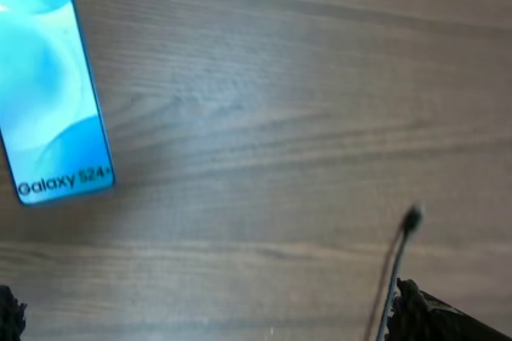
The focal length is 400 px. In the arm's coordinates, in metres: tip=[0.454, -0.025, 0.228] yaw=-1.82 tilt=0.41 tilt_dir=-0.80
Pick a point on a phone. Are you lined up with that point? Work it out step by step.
Phone: pixel (39, 91)
Spot straight below the gripper: (144, 177)
Gap right in the picture ≈ -0.077 m
Gap up in the picture ≈ 0.066 m
Picture right, in the arm's axes = (cos(yaw), sin(yaw)) = (cos(-1.82), sin(-1.82)) = (-0.247, -0.969)
Picture up, in the arm's axes = (-sin(yaw), cos(yaw)) = (0.969, -0.247)
Move = gap right × picture right + gap up × picture up = -0.077 × (-0.247, -0.969) + 0.066 × (0.969, -0.247) = (0.083, 0.058) m
New position = tip + move = (0.454, -0.025) + (0.083, 0.058) = (0.537, 0.033) m
Length of the move = √(0.083² + 0.058²) = 0.101 m
Lined up (within 0.02 m)? 0.101 ≥ 0.02, so no
